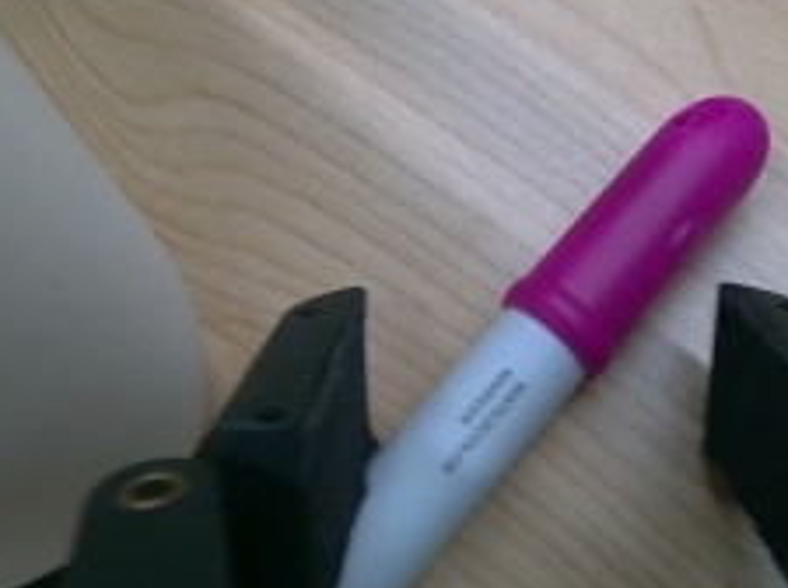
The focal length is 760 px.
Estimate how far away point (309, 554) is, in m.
0.068
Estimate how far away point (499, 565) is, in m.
0.104
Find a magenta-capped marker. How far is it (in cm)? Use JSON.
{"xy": [604, 274], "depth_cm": 9.2}
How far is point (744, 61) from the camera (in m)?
0.129
